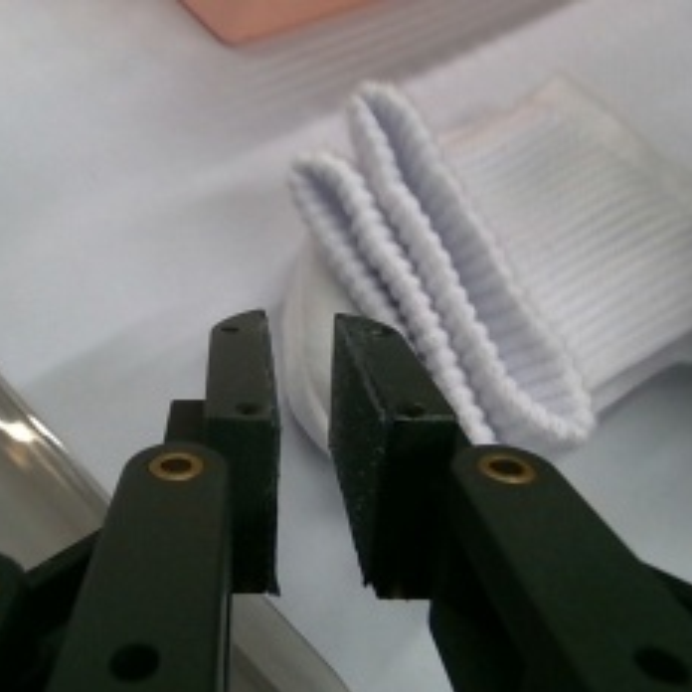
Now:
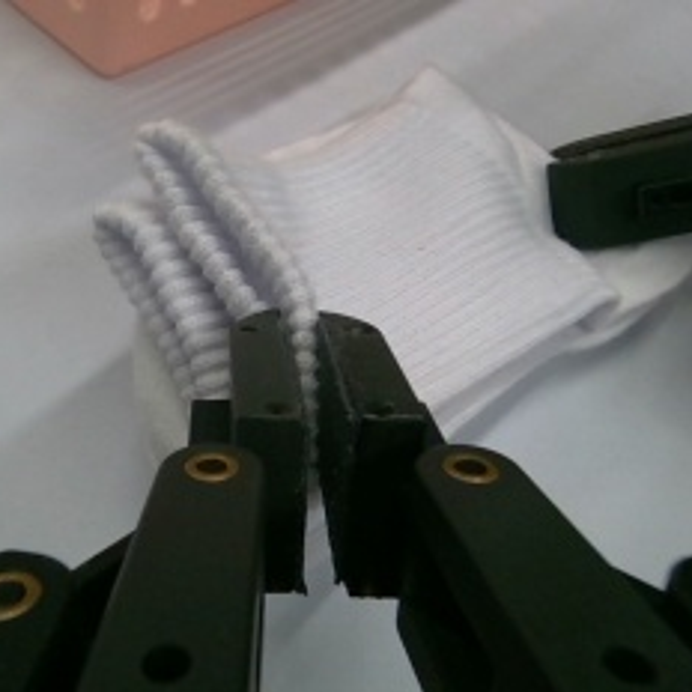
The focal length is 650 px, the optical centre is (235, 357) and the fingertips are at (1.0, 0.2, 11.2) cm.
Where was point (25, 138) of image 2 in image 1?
[153, 92]
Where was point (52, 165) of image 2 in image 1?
[180, 123]
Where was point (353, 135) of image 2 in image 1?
[481, 134]
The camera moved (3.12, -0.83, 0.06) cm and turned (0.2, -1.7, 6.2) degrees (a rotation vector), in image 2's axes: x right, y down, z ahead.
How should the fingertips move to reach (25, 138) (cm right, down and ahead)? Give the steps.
Match in image 1: (153, 92)
Lens distortion: small
With the camera's turn undone = (153, 92) rotated by (-0.2, 1.7, -6.2) degrees = (145, 105)
Shift in x = 145 - 25 = 120 px
Pixels from centre = 145 - 235 = -90 px
Depth = (focal length * move right - pixels from centre * move ahead) / shift = (650 * 3.12 - (-90) * 0.06) / 120 = (2028 - (-5.4)) / 120 = 2033.4 / 120 = 16.9 cm
Right of the camera = (x - centre x) * depth / focal length = (25 - 235) * 16.9 / 650 = -5.5 cm
Down from the camera = (y - centre y) * depth / focal length = (138 - 357) * 16.9 / 650 = -5.7 cm
From the fingertips = (right, down, depth) - fingertips = (-5.5, -5.7, 16.9) - (1.0, 0.2, 11.2) = (-6.5, -5.9, 5.7) cm
Would closing now pinch that exact spot? no
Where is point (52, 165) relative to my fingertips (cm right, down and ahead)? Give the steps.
Match in image 1: (180, 123)
Lens distortion: small
With the camera's turn undone = (180, 123) rotated by (-0.2, 1.7, -6.2) degrees = (175, 132)
Shift in x = 175 - 52 = 123 px
Pixels from centre = 175 - 235 = -60 px
Depth = (focal length * move right - pixels from centre * move ahead) / shift = (650 * 3.12 - (-60) * 0.06) / 123 = (2028 - (-3.6)) / 123 = 2031.6 / 123 = 16.5 cm
Right of the camera = (x - centre x) * depth / focal length = (52 - 235) * 16.5 / 650 = -4.6 cm
Down from the camera = (y - centre y) * depth / focal length = (165 - 357) * 16.5 / 650 = -4.9 cm
From the fingertips = (right, down, depth) - fingertips = (-4.6, -4.9, 16.5) - (1.0, 0.2, 11.2) = (-5.6, -5.1, 5.3) cm
Would closing now pinch that exact spot? no
